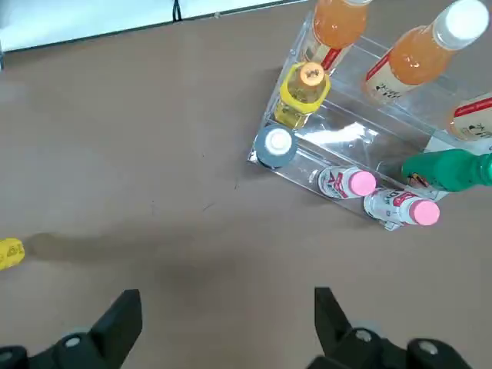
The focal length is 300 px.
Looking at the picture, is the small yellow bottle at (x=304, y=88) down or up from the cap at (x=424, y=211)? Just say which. up
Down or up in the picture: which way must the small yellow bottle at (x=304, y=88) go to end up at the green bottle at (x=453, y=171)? down
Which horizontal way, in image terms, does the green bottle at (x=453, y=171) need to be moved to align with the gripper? left
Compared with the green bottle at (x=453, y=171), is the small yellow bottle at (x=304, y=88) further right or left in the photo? left
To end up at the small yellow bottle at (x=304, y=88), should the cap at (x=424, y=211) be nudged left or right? left
